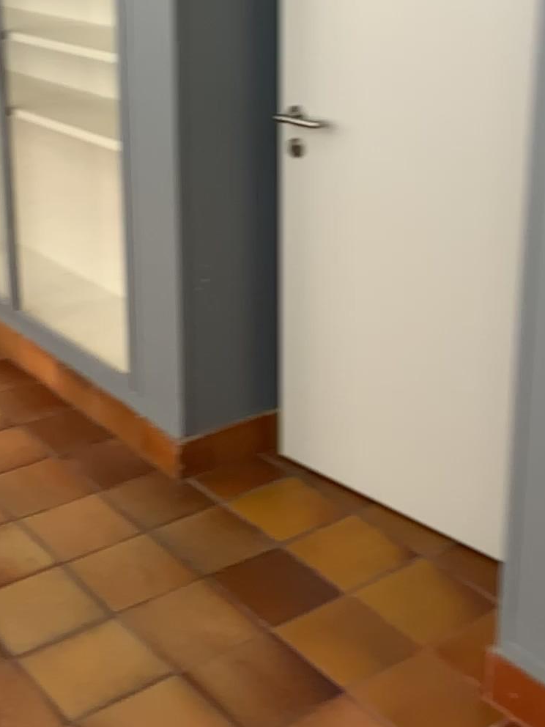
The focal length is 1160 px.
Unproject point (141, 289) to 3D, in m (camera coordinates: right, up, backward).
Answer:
(-0.36, 0.20, -3.18)

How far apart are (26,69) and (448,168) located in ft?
6.83

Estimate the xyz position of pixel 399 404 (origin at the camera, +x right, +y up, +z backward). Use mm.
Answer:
(318, -102, -2974)

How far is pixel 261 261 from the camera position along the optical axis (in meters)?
3.25

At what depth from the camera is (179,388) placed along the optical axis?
326 centimetres

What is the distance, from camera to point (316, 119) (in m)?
2.89

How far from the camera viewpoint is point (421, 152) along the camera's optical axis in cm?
269

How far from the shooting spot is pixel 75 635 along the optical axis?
262 cm

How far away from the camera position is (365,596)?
9.06 ft

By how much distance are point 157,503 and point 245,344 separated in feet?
1.66

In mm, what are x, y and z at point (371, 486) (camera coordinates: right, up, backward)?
(259, -320, -3125)

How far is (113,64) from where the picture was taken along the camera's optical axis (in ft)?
9.75

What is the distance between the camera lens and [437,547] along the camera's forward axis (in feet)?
9.65

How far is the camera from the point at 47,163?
4.15 meters
